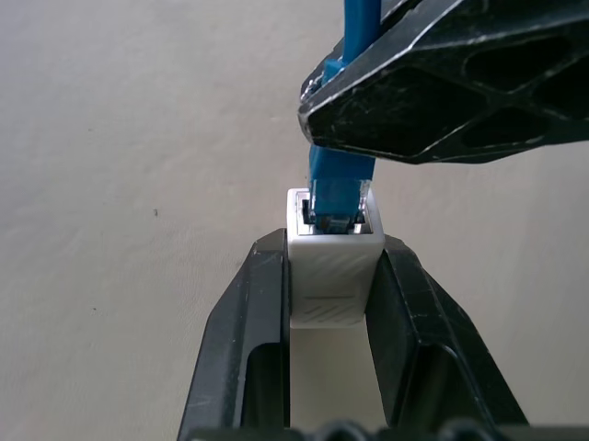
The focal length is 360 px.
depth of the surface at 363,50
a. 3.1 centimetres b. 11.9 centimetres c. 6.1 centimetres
c
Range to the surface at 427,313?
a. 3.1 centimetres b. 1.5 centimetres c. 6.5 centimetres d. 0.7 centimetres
c
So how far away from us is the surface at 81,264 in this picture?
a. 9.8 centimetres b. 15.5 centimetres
a
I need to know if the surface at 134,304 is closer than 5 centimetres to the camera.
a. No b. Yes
a
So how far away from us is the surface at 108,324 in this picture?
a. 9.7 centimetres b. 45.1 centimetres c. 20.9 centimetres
a
